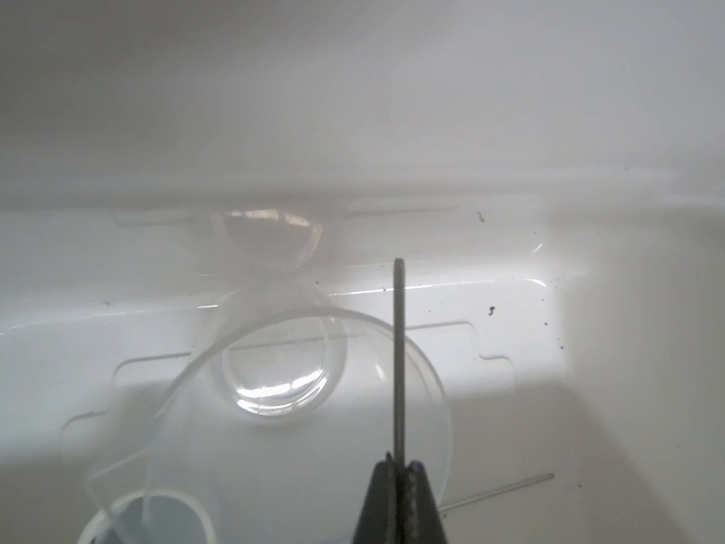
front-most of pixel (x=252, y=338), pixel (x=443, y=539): Pixel (x=443, y=539)
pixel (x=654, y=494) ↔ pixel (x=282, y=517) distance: 17 centimetres
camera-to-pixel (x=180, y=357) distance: 18 centimetres
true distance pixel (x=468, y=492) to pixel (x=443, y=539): 14 centimetres
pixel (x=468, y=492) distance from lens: 19 centimetres
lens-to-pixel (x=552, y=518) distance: 19 centimetres
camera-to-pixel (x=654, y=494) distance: 15 centimetres
